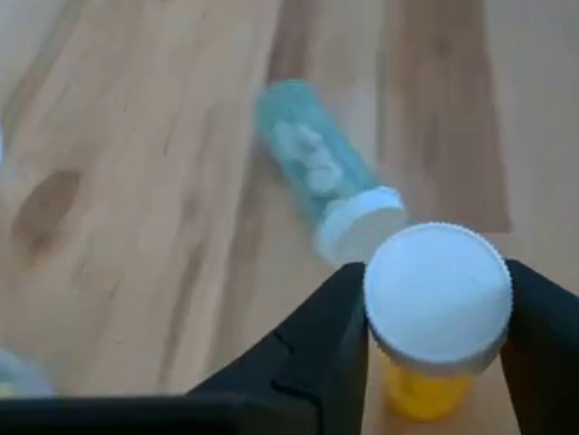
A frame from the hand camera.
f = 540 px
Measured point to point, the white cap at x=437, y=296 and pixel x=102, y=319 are 4 in apart.
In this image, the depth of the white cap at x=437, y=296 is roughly 3 in.
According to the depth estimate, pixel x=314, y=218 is 6 in from the camera.
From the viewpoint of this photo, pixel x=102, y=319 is 7 in away.
